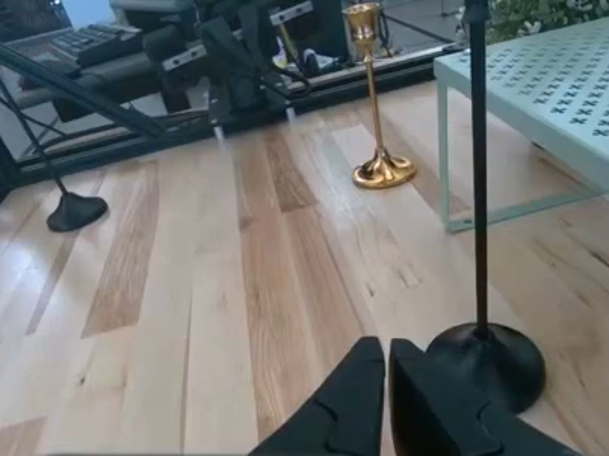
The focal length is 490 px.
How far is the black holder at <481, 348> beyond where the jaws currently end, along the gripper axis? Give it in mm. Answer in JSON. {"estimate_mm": 139}
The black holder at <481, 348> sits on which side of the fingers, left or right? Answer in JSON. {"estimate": "right"}
